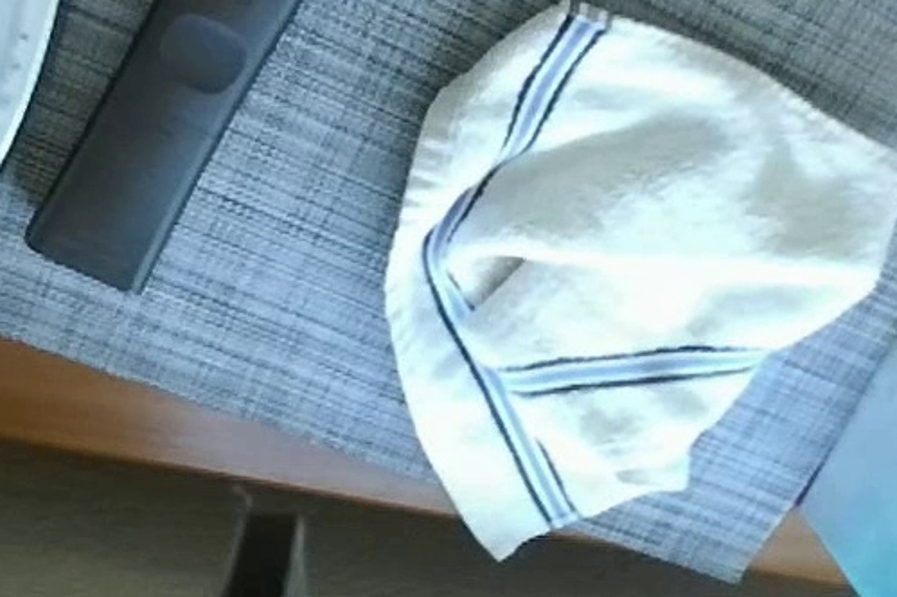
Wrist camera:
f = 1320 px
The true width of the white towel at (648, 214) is 21.7 centimetres.
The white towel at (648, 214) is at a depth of 55.8 centimetres.
